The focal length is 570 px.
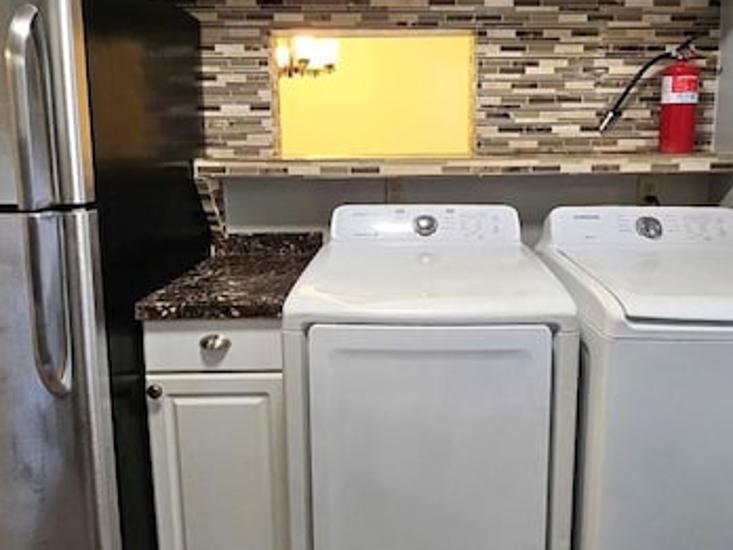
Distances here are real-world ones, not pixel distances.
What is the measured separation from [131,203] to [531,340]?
0.99 metres

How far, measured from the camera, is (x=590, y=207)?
180 cm

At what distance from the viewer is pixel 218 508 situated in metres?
1.58

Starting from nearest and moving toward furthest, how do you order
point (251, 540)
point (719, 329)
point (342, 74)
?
1. point (719, 329)
2. point (251, 540)
3. point (342, 74)

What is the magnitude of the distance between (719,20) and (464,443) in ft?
5.52

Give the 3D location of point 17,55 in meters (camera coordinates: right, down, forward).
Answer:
(-0.65, -0.42, 1.08)

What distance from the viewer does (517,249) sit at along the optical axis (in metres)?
1.71

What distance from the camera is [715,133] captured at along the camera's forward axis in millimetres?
1900

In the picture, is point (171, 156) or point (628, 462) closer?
point (628, 462)

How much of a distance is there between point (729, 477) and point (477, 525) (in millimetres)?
546

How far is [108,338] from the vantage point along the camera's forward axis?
1.32m

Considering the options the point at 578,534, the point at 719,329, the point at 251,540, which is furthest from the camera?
the point at 251,540

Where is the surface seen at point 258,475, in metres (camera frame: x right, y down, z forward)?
(-0.28, 0.51, 1.55)

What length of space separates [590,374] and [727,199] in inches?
41.6

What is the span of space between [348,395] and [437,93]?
9.04 feet

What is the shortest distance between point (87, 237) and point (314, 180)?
91cm

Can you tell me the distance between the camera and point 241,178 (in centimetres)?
198

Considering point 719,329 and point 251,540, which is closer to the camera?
point 719,329

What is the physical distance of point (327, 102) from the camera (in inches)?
160

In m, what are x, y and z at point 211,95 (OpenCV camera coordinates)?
(-0.53, -0.63, 1.96)

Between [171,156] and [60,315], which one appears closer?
[60,315]

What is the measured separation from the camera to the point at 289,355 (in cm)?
128

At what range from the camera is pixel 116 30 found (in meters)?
1.30
